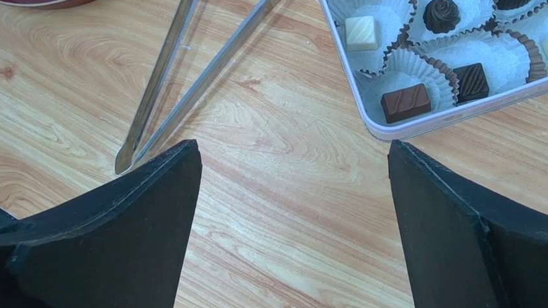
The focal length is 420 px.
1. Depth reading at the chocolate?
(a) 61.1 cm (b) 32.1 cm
b
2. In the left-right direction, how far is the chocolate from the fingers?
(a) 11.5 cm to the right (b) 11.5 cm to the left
a
